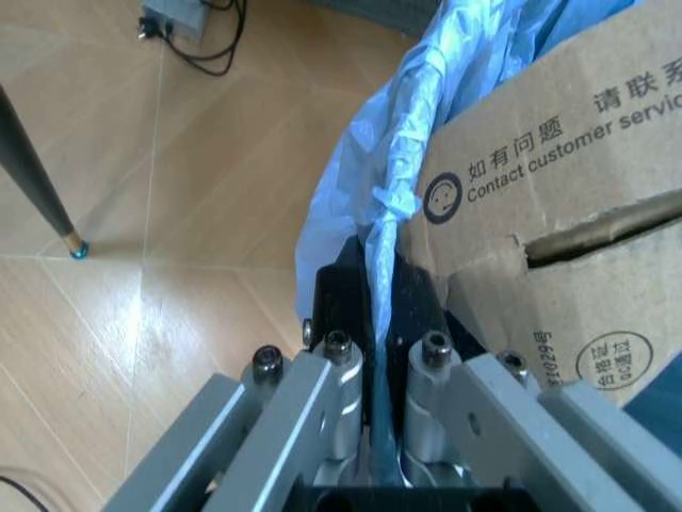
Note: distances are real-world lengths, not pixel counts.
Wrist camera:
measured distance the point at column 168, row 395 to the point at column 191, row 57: 0.616 m.
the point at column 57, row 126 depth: 0.761 m.
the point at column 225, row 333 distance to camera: 0.793 m.
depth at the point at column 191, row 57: 0.877 m.
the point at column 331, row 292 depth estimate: 0.106 m.
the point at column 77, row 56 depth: 0.797 m.
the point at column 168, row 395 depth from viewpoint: 0.740 m.
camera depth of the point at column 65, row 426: 0.677 m.
